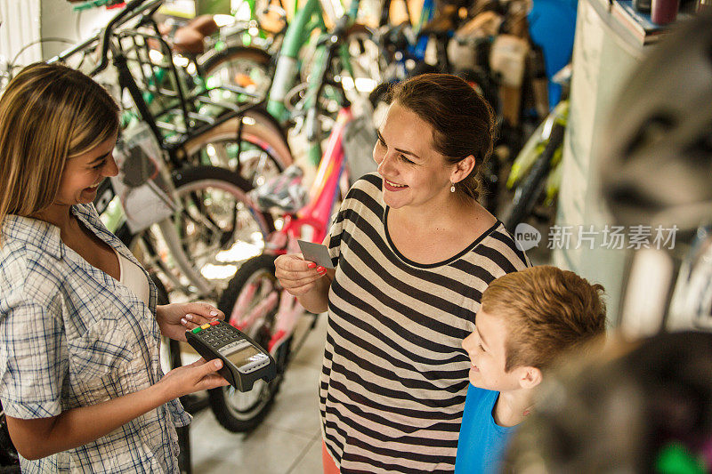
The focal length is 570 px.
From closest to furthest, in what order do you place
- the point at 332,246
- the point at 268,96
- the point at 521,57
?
the point at 332,246 < the point at 268,96 < the point at 521,57

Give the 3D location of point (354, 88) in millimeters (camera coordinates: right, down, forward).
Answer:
(-10, -1103, 4234)

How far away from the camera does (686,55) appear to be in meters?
0.23

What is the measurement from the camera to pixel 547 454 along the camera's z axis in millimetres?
244

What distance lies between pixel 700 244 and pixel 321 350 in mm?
3118

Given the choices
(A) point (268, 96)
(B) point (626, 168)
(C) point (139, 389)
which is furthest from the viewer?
(A) point (268, 96)

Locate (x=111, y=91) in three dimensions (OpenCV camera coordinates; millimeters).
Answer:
(-989, -591, 2309)

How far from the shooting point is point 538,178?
10.5 ft

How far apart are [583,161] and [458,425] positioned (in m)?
1.41

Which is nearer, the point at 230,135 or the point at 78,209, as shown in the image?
the point at 78,209

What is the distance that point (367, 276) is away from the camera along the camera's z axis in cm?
137

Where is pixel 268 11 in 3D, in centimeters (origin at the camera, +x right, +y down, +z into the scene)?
(-70, -180, 454)

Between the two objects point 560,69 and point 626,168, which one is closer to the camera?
point 626,168

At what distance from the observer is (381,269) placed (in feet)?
4.46

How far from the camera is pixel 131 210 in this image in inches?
80.9

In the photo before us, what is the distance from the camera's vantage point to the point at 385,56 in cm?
435

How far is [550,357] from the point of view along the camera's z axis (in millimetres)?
889

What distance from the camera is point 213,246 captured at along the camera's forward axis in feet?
9.34

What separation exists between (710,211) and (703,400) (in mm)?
74

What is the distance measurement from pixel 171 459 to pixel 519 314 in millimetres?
919

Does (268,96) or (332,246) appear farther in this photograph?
(268,96)

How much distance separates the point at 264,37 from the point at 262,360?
3.89 meters

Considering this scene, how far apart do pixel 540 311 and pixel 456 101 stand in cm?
57
